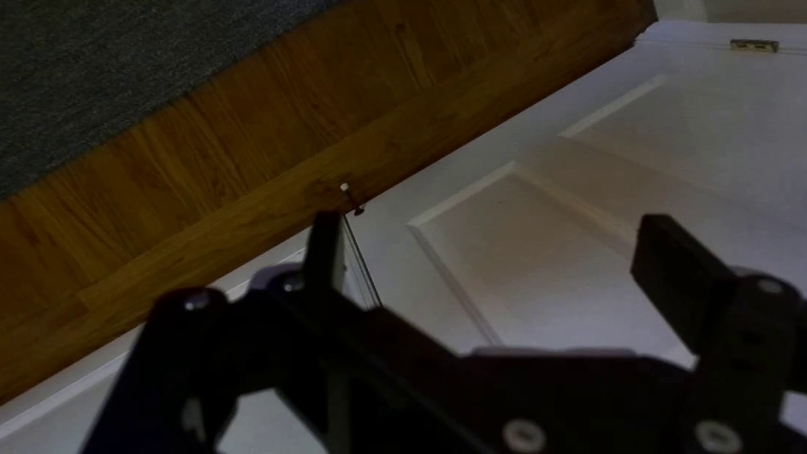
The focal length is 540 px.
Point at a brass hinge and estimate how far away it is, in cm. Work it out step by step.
Pixel: (754, 45)
Edge pixels: (730, 44), (778, 47)
Span in pixels = sqrt((778 - 730)**2 + (47 - 44)**2) = 48 px
Actual span ~ 8.8 cm
Distance = focal length * actual span / span in pixels = 540 * 8.8 / 48 = 99.0 cm
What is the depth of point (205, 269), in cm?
125.5
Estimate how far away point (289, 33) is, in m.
1.15
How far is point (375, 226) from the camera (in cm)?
114.4
